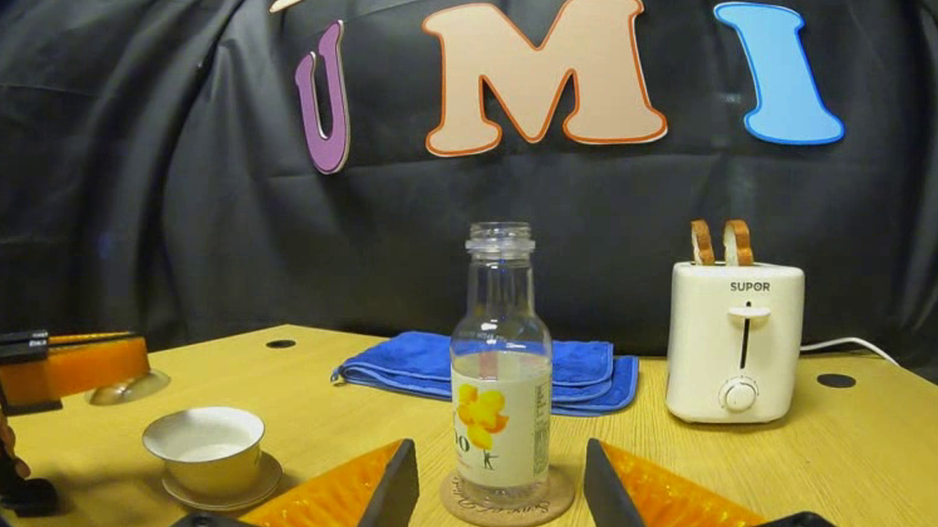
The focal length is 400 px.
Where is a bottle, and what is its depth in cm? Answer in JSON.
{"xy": [501, 349], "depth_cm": 21.0}
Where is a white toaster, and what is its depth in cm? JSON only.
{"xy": [736, 301], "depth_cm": 31.0}
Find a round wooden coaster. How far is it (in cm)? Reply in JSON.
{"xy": [506, 518], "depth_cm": 21.4}
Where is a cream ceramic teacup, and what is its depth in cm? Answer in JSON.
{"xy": [205, 439], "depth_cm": 21.4}
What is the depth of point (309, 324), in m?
0.828
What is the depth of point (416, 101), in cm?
64.5
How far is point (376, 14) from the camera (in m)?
0.644
